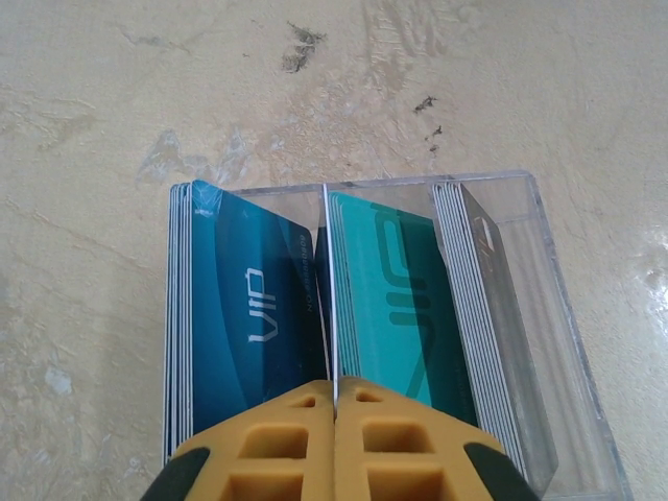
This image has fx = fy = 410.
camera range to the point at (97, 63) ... 23 cm
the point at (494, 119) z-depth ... 19 cm
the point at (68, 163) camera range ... 21 cm
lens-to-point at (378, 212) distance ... 13 cm
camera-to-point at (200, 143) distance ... 21 cm
